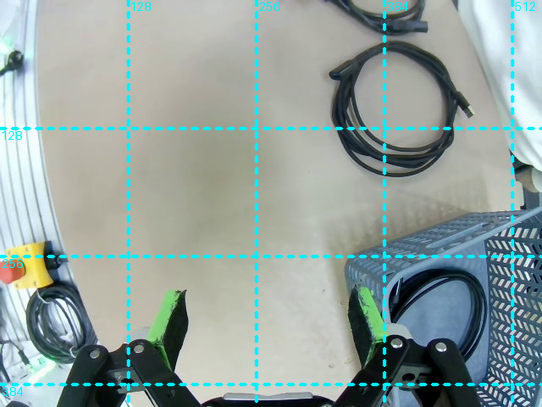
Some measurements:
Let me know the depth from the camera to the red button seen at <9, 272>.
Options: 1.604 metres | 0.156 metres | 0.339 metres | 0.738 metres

0.339 metres

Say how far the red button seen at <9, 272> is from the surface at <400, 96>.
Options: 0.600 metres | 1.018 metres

0.600 metres

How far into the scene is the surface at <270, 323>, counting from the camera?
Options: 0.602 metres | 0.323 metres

0.323 metres

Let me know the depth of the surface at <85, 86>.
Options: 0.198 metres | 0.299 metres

0.299 metres

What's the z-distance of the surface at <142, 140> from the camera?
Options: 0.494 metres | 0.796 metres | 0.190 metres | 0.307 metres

0.307 metres

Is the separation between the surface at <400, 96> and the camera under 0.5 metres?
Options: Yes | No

Yes

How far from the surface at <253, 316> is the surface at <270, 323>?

0.020 metres.

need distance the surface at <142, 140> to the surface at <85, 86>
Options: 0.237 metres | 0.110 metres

0.110 metres

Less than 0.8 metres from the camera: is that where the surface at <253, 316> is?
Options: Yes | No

Yes

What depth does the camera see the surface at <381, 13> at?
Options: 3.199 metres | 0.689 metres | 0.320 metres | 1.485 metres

0.320 metres

